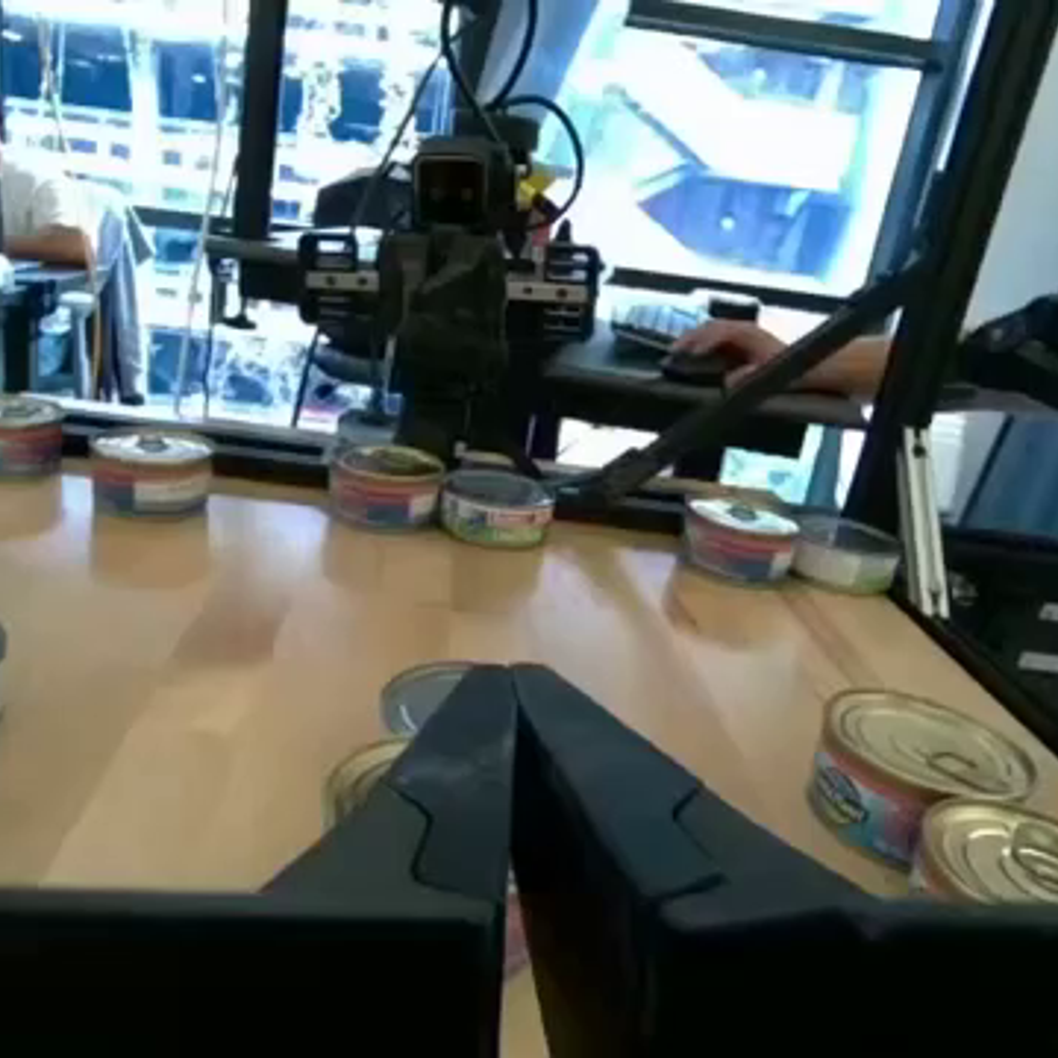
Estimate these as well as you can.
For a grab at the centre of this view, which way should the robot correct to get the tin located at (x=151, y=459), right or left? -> Left
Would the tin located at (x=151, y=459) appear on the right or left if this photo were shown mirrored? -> Right
